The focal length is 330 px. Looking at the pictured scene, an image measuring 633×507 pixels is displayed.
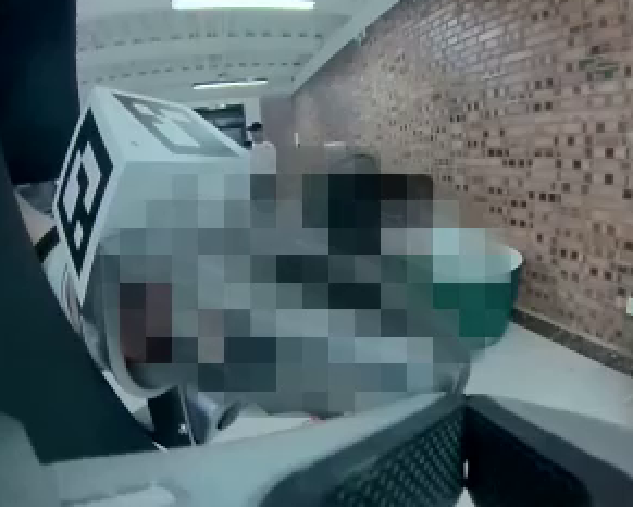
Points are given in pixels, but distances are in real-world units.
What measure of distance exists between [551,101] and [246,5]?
2.415 m

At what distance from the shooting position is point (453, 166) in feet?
6.834

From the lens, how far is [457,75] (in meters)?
1.818

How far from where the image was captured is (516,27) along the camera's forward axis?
50.54 inches

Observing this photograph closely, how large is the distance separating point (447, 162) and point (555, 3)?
126.9 centimetres

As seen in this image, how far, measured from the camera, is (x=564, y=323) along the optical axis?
56.45 inches

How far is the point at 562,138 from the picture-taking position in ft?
3.929

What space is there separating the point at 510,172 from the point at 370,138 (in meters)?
1.879

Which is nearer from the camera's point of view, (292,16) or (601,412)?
(601,412)

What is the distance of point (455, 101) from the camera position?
1.904 meters

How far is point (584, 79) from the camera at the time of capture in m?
1.001

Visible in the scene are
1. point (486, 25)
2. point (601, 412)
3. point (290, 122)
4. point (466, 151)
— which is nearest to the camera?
point (601, 412)

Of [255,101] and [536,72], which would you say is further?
[255,101]

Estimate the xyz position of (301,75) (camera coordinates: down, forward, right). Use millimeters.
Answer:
(-2913, 5324, -421)

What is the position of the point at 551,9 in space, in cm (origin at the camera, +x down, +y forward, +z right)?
(-120.8, 105.3, 99.5)

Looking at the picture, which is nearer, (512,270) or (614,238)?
(614,238)

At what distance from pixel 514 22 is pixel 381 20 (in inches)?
64.12

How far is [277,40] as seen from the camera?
4.228 metres

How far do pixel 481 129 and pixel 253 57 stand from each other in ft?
13.960

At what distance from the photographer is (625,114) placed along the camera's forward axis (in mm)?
855

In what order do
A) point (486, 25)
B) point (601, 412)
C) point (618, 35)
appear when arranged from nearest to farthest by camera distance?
point (618, 35) → point (601, 412) → point (486, 25)

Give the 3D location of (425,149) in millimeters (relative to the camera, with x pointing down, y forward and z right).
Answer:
(-811, 2369, 788)

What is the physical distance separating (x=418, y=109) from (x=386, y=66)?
678 millimetres
